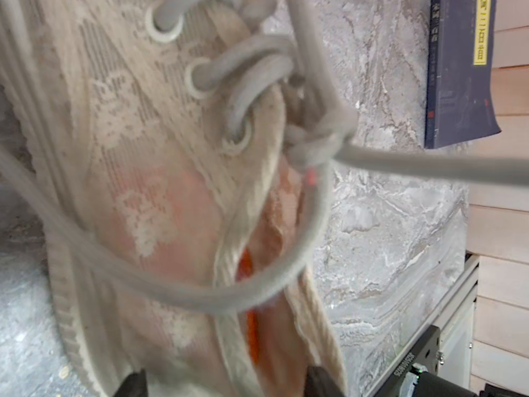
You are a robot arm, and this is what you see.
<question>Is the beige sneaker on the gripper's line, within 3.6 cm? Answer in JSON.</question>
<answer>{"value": false}</answer>
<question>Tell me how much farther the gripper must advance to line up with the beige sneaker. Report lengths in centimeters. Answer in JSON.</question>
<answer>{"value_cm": 2.4}</answer>
